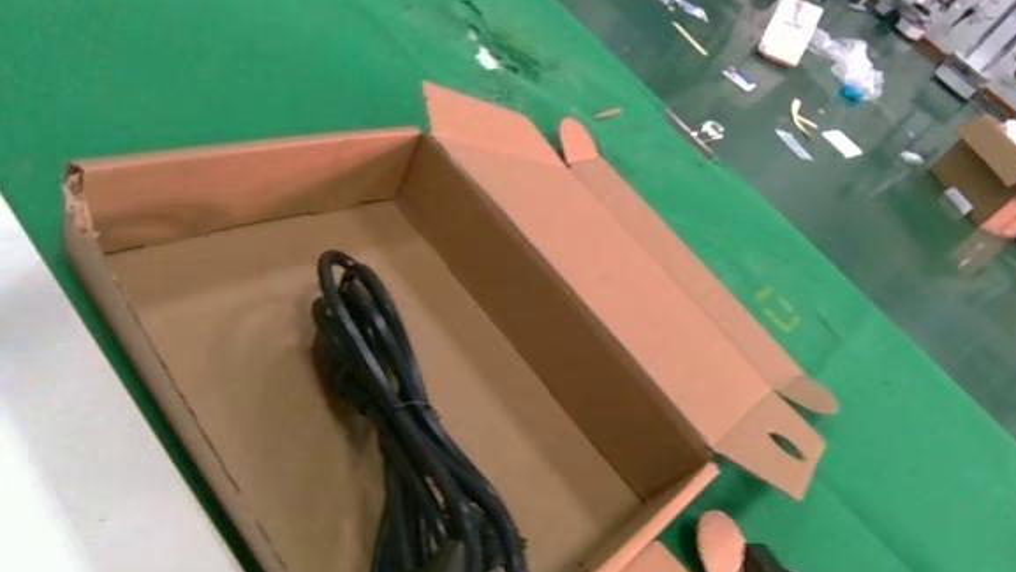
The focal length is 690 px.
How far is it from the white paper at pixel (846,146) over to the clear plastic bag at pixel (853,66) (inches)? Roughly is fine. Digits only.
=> 43
